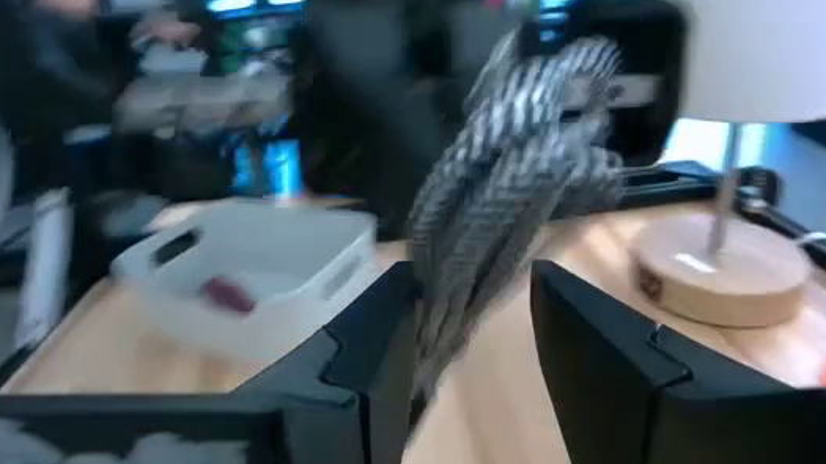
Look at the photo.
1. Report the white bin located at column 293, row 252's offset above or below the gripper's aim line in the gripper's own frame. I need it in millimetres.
down: 173
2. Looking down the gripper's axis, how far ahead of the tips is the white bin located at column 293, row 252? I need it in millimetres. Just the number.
368
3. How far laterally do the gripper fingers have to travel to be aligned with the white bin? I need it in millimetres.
left: 155
